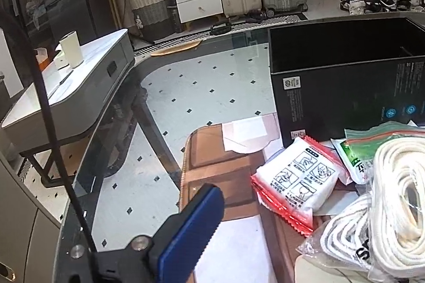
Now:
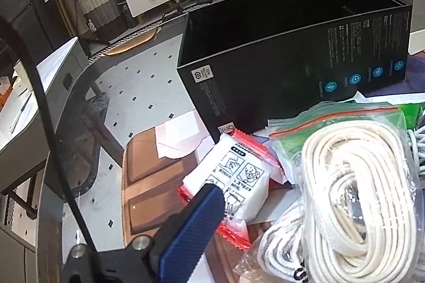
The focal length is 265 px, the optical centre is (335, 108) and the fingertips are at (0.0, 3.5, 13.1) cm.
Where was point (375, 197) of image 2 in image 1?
out of view
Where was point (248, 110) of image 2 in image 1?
[314, 123]
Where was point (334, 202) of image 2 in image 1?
[400, 193]
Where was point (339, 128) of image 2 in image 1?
[405, 141]
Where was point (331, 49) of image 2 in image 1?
[397, 81]
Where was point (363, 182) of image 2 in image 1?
[422, 184]
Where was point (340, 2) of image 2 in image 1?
[399, 42]
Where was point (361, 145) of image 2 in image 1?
[421, 156]
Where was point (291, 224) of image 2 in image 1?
[356, 213]
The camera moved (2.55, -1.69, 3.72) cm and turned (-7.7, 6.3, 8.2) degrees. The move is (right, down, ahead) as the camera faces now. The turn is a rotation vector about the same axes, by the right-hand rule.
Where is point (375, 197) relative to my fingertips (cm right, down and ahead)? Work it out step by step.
Same point in image 1: out of view, so can't triangulate
Estimated depth ≈ 11.2 cm
Right of the camera = (x − centre x) × depth / focal length = (375 − 335) × 11.2 / 265 = 1.7 cm
Down from the camera = (y − centre y) × depth / focal length = (197 − 108) × 11.2 / 265 = 3.8 cm
From the fingertips = (right, down, depth) − fingertips = (1.7, 3.8, 11.2) − (0.0, 3.5, 13.1) = (1.7, 0.3, -1.9) cm
Between the fingers? yes
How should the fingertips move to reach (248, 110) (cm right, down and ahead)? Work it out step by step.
Same point in image 1: (314, 123)
Lens distortion: too large to triangulate
Estimated depth ≈ 18.5 cm
Right of the camera ≈ -6.3 cm
Down from the camera ≈ 0.2 cm
From the fingertips = (right, down, depth) − fingertips = (-6.3, 0.2, 18.5) − (0.0, 3.5, 13.1) = (-6.3, -3.3, 5.4) cm
Between the fingers? no
